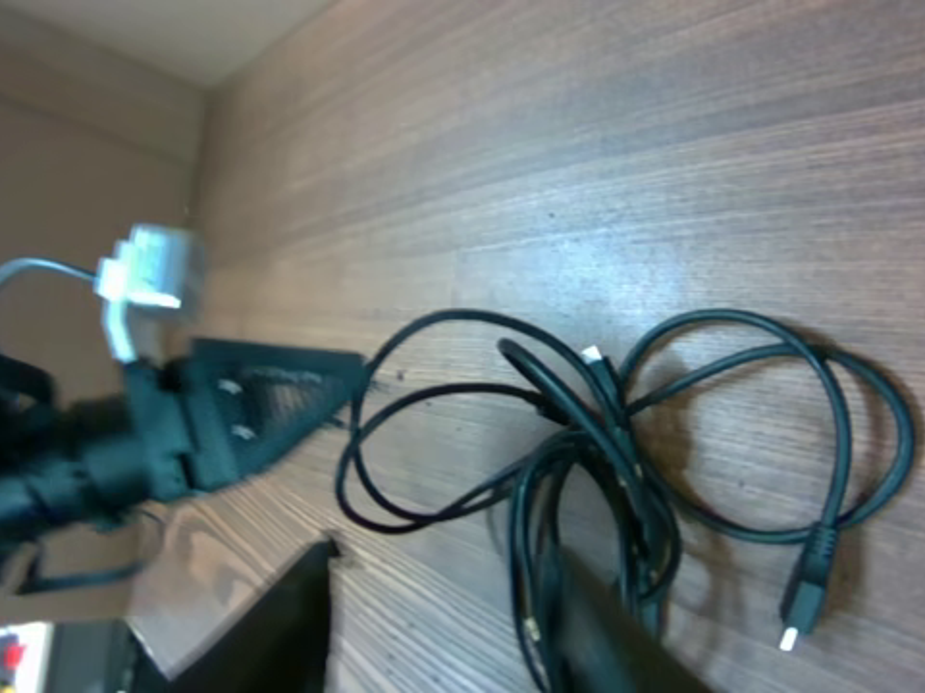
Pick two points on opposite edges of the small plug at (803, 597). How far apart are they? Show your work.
True size: about 5.4 cm
Endpoints: (789, 650), (824, 526)
Size in the image = sqrt((824 - 789)^2 + (650 - 526)^2) = 129 px
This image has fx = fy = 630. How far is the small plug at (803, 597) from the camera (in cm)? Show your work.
Depth = focal length * true size / size in the image = 630 * 5.4 / 129 = 26.4 cm
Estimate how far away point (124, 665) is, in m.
2.12
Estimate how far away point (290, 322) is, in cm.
63.6
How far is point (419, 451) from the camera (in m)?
0.46
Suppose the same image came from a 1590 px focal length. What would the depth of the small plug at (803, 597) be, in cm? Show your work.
Depth = focal length * true size / size in the image = 1590 * 5.4 / 129 = 66.6 cm
